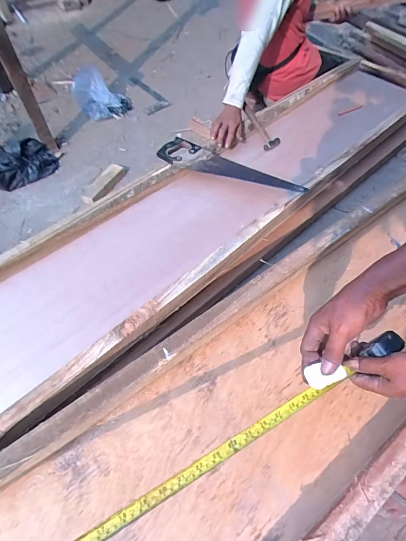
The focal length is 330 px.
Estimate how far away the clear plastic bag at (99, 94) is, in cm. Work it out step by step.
Opposite edges: (76, 73), (122, 116)
Real size ≈ 31.2 cm
Size in the image = sqrt((122 - 76)^2 + (116 - 73)^2) = 63 px
Depth = focal length * real size / size in the image = 330 * 31.2 / 63 = 163.4 cm
